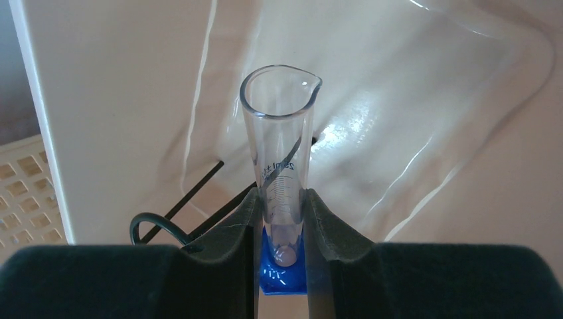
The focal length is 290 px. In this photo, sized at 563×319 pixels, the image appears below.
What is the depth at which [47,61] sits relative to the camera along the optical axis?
13.8cm

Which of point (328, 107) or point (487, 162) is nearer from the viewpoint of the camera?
point (487, 162)

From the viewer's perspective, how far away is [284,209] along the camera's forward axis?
0.402ft

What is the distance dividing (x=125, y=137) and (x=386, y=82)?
18.0 cm

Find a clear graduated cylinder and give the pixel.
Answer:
(279, 133)

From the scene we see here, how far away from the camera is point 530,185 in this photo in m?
0.179

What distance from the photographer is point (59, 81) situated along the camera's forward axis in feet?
0.479

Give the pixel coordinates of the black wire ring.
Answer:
(153,224)

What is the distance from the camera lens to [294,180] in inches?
4.54

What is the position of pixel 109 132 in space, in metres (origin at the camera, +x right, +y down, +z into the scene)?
(-0.114, -0.020, 0.184)

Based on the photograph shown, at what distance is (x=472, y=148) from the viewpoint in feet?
0.614

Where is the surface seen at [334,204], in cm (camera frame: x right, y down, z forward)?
(4.2, 3.6, 25.9)

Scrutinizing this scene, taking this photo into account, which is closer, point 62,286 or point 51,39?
point 62,286

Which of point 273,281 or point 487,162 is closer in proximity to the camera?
point 273,281

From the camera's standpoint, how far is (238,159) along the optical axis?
29.3 centimetres

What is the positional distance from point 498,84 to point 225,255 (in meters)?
0.184

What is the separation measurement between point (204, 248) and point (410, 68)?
0.168 metres

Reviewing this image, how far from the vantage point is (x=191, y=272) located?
4.3 cm

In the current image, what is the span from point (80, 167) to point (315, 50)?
0.177 meters
